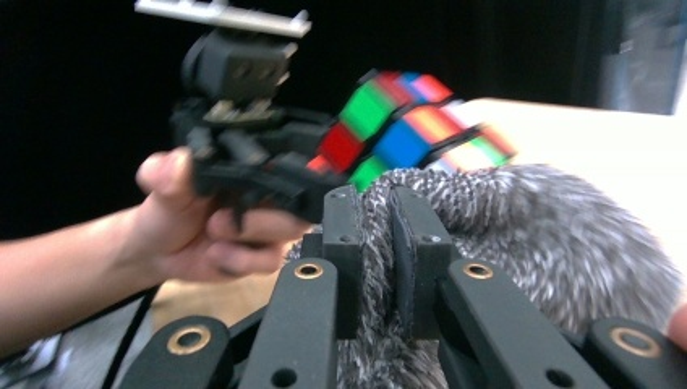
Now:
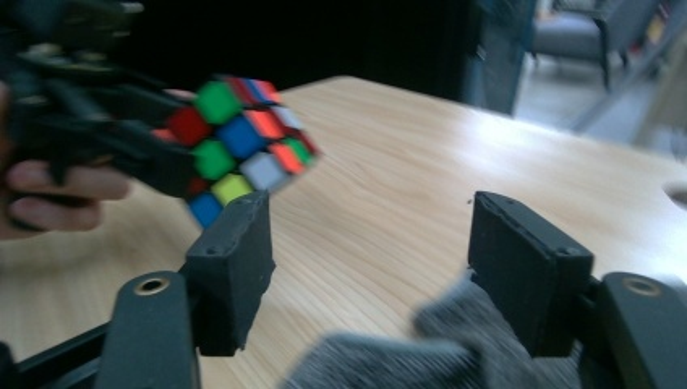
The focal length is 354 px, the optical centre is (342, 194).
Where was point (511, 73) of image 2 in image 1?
[667, 63]
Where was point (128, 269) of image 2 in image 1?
hidden
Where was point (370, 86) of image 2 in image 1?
[506, 106]
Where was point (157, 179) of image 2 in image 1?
moved
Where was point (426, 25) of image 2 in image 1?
[551, 29]
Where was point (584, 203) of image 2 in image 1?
out of view
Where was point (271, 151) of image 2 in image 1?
moved
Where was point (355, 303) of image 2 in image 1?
hidden
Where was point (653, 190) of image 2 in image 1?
out of view
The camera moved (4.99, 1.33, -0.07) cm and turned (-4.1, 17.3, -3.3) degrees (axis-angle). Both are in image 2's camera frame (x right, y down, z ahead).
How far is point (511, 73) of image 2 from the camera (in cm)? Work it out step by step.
Same point in image 1: (667, 63)
Lens distortion: small
With the camera's turn undone = (667, 63) rotated by (4.1, -17.3, 3.3) degrees = (520, 75)
Parallax in x = 520 - 511 = 9 px, too small to triangulate
Depth by eye: about 175.1 cm
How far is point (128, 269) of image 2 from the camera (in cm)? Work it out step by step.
Same point in image 1: hidden, so can't triangulate
Depth by eye: about 25.8 cm
